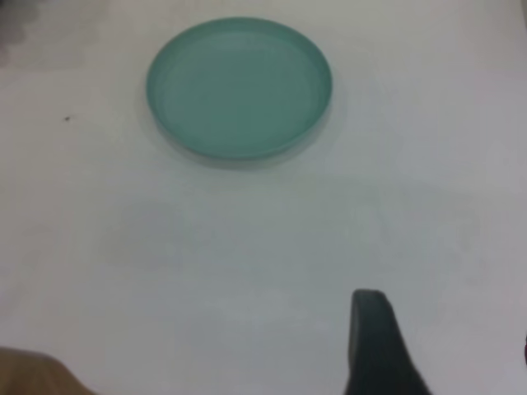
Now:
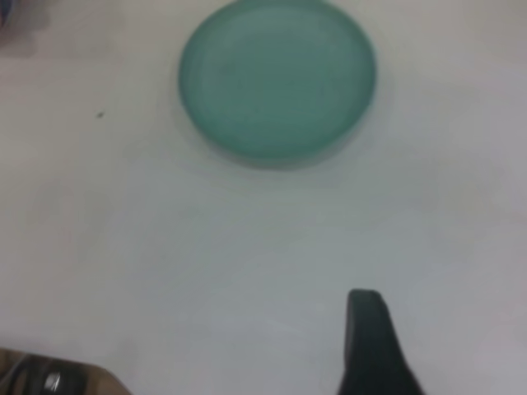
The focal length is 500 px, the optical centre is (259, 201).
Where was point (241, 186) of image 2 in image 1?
[205, 182]
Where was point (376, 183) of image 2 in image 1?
[334, 180]
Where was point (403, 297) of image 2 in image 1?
[361, 283]
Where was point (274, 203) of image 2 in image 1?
[237, 198]
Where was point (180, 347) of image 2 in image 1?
[139, 334]
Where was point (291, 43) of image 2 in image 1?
[254, 60]
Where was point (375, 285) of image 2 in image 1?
[334, 272]
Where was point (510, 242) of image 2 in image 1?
[459, 233]
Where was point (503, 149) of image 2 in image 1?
[448, 152]
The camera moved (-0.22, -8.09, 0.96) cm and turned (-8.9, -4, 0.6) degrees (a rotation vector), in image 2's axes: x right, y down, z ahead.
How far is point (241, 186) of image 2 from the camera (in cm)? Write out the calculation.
Match in image 1: (205, 182)
Lens distortion: small
Corrected for the turn = (205, 182) rotated by (8.9, 4, -0.6) degrees = (239, 104)
Parallax in y = 104 - 186 = -82 px
Pixels from centre = 104 - 201 = -97 px
Depth = (focal length · move down - pixels from centre · move ahead) / parallax = (500 · (-8.09) - (-97) · 0.96) / (-82) = (-4045 - (-93.12)) / (-82) = -3951.88 / (-82) = 48.2 cm
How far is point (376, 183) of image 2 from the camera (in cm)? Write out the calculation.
Match in image 1: (334, 180)
Lens distortion: small
Corrected for the turn = (334, 180) rotated by (8.9, 4, -0.6) degrees = (371, 99)
Parallax in y = 99 - 183 = -84 px
Pixels from centre = 99 - 201 = -102 px
Depth = (focal length · move down - pixels from centre · move ahead) / parallax = (500 · (-8.09) - (-102) · 0.96) / (-84) = (-4045 - (-97.92)) / (-84) = -3947.08 / (-84) = 47.0 cm
